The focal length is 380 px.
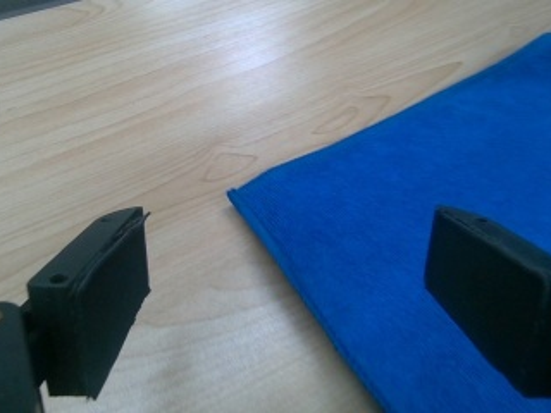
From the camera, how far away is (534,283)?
7.1 cm

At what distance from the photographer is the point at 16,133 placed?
0.615 feet

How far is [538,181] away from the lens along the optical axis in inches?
8.21

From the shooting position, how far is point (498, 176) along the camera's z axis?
208 millimetres

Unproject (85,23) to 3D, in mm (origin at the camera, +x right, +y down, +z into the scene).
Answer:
(-131, -126, 245)

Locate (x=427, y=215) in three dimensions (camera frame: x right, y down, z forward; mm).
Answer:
(74, 5, 189)

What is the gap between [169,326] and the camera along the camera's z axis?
0.146m

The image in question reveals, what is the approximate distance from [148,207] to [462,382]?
0.493 ft

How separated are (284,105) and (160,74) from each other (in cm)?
7.9

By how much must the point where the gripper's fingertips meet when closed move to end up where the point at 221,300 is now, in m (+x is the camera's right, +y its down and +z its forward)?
(-0.023, 0.032, 0.040)

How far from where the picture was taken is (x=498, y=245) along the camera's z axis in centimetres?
8.0

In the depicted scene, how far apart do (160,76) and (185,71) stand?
1.5 cm

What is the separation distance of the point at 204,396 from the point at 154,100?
16.0 cm

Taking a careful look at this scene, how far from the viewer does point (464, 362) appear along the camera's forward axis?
15.3 centimetres

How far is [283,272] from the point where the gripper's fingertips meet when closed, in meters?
0.055

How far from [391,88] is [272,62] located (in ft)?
0.255

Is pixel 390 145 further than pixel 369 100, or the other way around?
pixel 369 100

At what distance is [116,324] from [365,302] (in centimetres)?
11.3

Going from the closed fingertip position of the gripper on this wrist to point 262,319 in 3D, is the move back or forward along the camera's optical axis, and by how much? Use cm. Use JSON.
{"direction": "forward", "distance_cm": 3.9}

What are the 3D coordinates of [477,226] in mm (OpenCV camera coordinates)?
(45, 4, 88)

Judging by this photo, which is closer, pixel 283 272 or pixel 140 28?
pixel 283 272

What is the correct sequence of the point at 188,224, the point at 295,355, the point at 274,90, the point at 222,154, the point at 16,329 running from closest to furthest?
the point at 16,329
the point at 295,355
the point at 188,224
the point at 222,154
the point at 274,90

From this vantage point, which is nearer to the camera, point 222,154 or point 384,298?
point 384,298

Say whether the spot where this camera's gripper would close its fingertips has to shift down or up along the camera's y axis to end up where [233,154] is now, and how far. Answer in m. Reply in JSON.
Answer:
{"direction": "up", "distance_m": 0.035}

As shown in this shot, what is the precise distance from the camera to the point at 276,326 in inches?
5.97

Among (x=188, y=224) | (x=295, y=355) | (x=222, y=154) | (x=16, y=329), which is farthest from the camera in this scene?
(x=222, y=154)

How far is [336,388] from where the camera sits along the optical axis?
0.142 m
